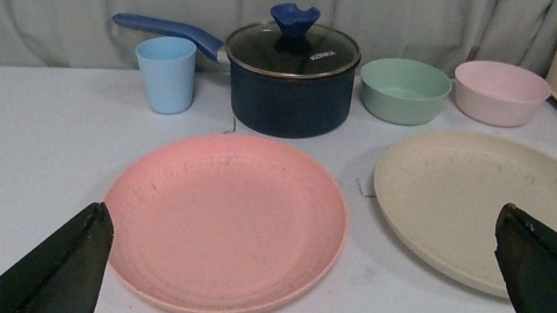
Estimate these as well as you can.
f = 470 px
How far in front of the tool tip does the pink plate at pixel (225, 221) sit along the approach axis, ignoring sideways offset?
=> 0.267 meters
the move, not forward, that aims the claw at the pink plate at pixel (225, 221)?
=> left: 0.033 meters / down: 0.257 meters
